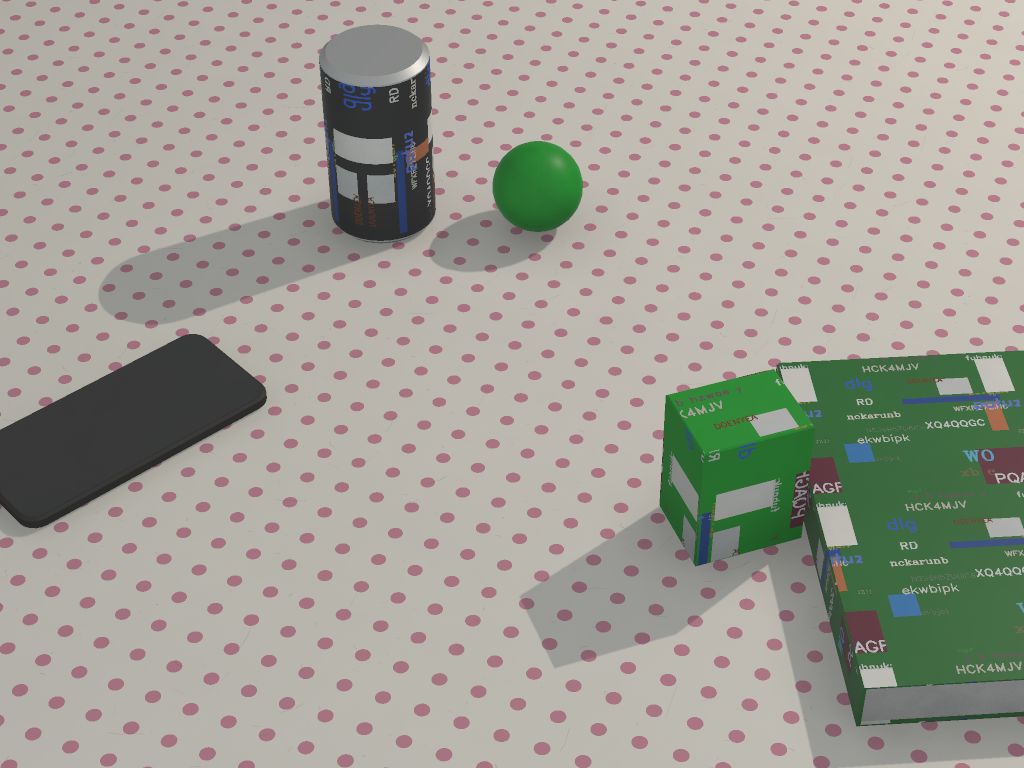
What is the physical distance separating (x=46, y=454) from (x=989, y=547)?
1.655 feet

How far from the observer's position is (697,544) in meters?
1.03

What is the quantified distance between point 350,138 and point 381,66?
4.9 centimetres

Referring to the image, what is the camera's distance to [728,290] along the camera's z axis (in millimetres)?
1212

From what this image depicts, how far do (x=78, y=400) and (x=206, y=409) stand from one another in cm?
7.4

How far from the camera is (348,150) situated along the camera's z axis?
3.951 ft

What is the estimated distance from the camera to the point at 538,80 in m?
1.39

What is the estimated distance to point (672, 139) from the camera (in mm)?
1334

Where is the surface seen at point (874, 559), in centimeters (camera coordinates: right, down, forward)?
(18.2, 8.8, 100.2)

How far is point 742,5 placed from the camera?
1.46m

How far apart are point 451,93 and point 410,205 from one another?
0.17m

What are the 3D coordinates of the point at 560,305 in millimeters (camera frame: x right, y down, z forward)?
(29, -47, 1202)

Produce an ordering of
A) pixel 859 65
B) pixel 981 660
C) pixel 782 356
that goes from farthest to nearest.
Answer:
pixel 859 65
pixel 782 356
pixel 981 660

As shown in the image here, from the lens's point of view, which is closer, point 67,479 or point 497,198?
point 67,479

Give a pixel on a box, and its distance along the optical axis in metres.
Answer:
(735, 466), 0.998 metres

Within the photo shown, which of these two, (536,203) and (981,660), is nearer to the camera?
(981,660)

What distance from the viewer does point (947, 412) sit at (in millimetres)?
1085

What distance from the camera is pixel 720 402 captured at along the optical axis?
3.327 feet

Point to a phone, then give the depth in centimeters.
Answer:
(120, 427), 111.0 centimeters
